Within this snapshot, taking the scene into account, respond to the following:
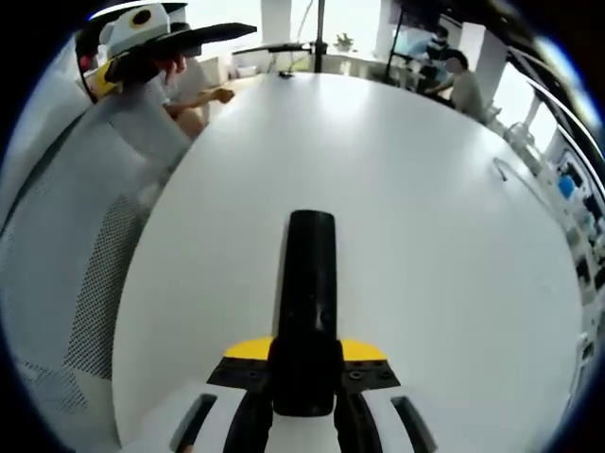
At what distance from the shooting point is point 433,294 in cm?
13.9

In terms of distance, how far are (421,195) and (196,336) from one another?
25.9 centimetres

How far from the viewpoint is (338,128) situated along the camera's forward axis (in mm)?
263

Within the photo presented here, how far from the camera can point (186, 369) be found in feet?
0.34

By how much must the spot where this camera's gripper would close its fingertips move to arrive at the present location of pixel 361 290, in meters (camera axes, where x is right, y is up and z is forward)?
(0.032, 0.018, 0.015)

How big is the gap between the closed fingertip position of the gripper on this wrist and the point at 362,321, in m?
0.03

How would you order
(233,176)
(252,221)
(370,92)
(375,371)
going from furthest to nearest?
(370,92)
(233,176)
(252,221)
(375,371)

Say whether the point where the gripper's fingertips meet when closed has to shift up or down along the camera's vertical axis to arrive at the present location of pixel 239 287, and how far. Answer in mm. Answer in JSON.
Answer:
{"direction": "up", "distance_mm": 21}

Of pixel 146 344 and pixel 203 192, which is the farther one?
pixel 203 192

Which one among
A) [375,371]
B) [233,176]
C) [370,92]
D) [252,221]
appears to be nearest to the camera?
[375,371]

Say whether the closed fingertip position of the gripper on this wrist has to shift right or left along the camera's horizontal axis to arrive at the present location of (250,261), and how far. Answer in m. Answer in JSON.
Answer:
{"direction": "left", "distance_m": 0.052}

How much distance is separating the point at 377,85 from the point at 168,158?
2.067 ft

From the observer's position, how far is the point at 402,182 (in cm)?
20.6

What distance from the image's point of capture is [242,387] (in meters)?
0.06

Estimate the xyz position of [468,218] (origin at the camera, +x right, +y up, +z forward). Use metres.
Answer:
(0.206, 0.028, 0.186)

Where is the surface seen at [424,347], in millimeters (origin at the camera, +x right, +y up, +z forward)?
(94, -83, 117)

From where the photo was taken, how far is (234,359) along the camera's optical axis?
0.258 feet

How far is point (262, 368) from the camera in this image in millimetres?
74

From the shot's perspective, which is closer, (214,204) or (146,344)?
(146,344)

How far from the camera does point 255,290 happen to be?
5.52 inches

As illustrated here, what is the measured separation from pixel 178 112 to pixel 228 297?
839mm

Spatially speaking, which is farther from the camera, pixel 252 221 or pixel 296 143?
pixel 296 143

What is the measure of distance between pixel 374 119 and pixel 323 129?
121 mm

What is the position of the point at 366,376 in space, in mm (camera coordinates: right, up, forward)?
(27, -57, 68)

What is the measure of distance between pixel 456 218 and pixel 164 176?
1.241 ft

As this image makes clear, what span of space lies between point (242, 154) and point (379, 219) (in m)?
0.18

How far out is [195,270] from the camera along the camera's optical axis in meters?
0.14
